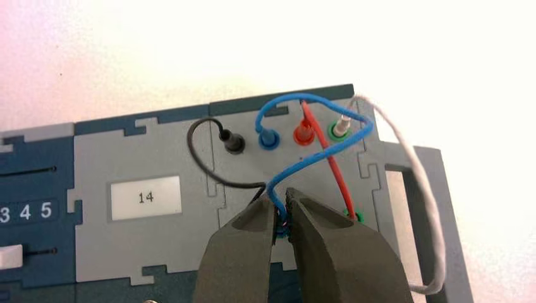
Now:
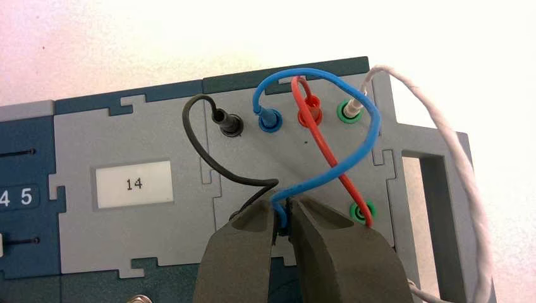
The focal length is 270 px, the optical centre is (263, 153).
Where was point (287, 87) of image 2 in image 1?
[283, 110]
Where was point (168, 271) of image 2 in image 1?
[177, 277]
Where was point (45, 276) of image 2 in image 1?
[61, 285]
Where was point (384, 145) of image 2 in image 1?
[369, 160]
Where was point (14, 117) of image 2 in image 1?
[39, 138]
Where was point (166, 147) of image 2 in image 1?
[176, 163]
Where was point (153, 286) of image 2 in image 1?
[163, 292]
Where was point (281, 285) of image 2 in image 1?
[280, 289]
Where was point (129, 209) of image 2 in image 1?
[141, 221]
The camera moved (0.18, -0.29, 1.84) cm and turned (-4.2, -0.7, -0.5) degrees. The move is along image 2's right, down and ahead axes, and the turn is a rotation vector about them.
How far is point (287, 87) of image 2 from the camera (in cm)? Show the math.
In image 1: (283, 110)
Lens distortion: small
Corrected for the turn = (283, 110) rotated by (4.2, 0.7, 0.5) degrees = (287, 90)
Shift in y = 90 - 87 = 3 px, too small to triangulate
Depth by eye ≈ 14.4 cm
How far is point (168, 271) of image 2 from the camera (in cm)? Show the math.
In image 1: (177, 277)
Lens distortion: small
Corrected for the turn = (177, 277) rotated by (4.2, 0.7, 0.5) degrees = (182, 253)
Shift in y = 253 - 271 = -18 px
Pixels from centre = 253 - 153 = 100 px
Depth = (focal length * move down - pixels from centre * move ahead) / shift = (270 * (-0.29) - 100 * 1.84) / (-18) = (-78.3 - 184) / (-18) = -262.3 / (-18) = 14.6 cm
